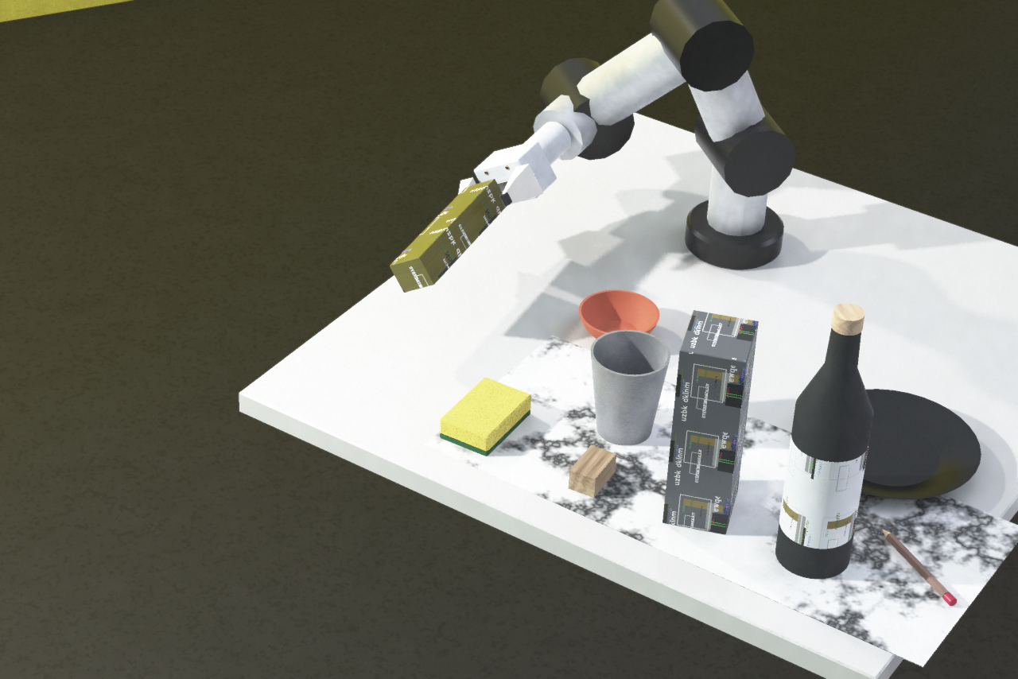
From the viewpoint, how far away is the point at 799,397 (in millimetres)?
2240

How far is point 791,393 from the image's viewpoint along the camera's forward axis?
257.5cm

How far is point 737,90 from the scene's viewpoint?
265.2 cm

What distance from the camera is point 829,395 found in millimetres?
2204

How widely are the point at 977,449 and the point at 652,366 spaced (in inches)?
14.15

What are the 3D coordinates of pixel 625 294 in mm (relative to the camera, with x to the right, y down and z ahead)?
(136, -52, 2673)

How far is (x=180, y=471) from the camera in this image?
3823 mm

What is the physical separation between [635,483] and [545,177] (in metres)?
0.453

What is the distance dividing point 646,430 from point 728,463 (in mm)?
183

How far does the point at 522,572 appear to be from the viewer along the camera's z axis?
3648mm

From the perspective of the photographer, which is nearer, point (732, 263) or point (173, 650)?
point (732, 263)

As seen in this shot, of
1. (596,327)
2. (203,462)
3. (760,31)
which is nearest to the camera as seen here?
(596,327)

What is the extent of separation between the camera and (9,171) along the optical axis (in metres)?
4.580

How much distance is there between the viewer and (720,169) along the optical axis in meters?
2.709

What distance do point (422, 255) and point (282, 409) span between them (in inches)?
9.09

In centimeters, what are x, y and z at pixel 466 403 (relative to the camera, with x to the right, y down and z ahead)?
(-4.6, 6.9, 248.9)

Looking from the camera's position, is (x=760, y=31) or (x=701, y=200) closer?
(x=701, y=200)
